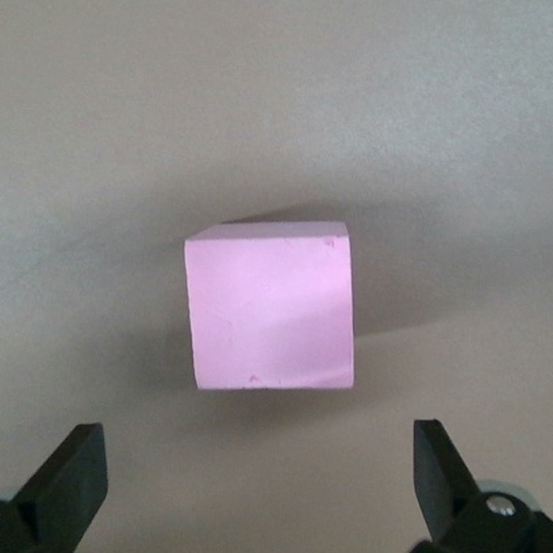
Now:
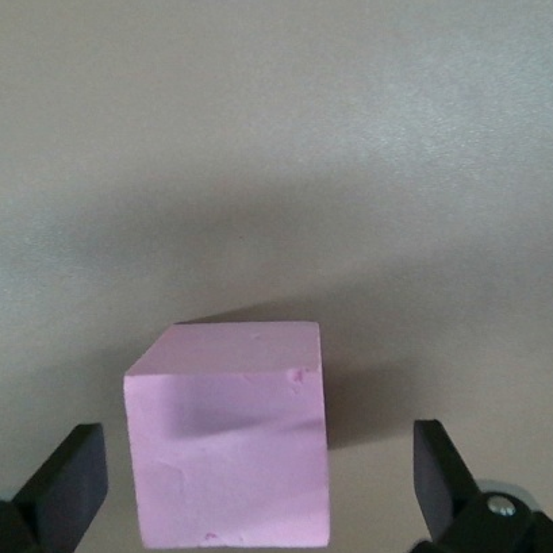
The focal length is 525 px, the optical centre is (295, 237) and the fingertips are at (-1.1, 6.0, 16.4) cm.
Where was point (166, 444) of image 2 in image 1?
[219, 299]
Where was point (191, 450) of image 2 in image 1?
[239, 305]
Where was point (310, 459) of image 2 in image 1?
[338, 313]
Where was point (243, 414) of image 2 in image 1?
[284, 275]
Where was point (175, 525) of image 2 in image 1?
[224, 368]
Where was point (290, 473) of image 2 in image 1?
[321, 327]
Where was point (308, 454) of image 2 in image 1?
[337, 310]
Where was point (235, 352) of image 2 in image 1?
[276, 232]
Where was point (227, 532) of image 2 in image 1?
[268, 375]
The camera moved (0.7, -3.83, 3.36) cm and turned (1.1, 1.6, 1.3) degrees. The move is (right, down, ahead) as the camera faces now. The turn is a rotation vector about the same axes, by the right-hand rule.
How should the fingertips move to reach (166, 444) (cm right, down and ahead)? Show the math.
Match in image 1: (219, 299)
Lens distortion: small
With the camera's turn undone = (219, 299) rotated by (-1.1, -1.6, -1.3) degrees = (205, 311)
Shift in y = 311 - 444 = -133 px
Pixels from centre = 311 - 237 = 74 px
Depth = (focal length * move down - pixels from centre * move ahead) / shift = (525 * (-3.83) - 74 * 3.36) / (-133) = (-2010.75 - 248.64) / (-133) = -2259.39 / (-133) = 17.0 cm
Right of the camera = (x - centre x) * depth / focal length = (166 - 295) * 17.0 / 525 = -4.2 cm
Down from the camera = (y - centre y) * depth / focal length = (444 - 237) * 17.0 / 525 = 6.7 cm
From the fingertips = (right, down, depth) - fingertips = (-4.2, 6.7, 17.0) - (-1.1, 6.0, 16.4) = (-3.1, 0.7, 0.6) cm
Between the fingers? maybe
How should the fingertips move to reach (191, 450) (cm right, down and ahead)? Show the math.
Match in image 1: (239, 305)
Lens distortion: small
With the camera's turn undone = (239, 305) rotated by (-1.1, -1.6, -1.3) degrees = (226, 317)
Shift in y = 317 - 450 = -133 px
Pixels from centre = 317 - 237 = 80 px
Depth = (focal length * move down - pixels from centre * move ahead) / shift = (525 * (-3.83) - 80 * 3.36) / (-133) = (-2010.75 - 268.8) / (-133) = -2279.55 / (-133) = 17.1 cm
Right of the camera = (x - centre x) * depth / focal length = (191 - 295) * 17.1 / 525 = -3.4 cm
Down from the camera = (y - centre y) * depth / focal length = (450 - 237) * 17.1 / 525 = 6.9 cm
From the fingertips = (right, down, depth) - fingertips = (-3.4, 6.9, 17.1) - (-1.1, 6.0, 16.4) = (-2.3, 0.9, 0.7) cm
Between the fingers? maybe
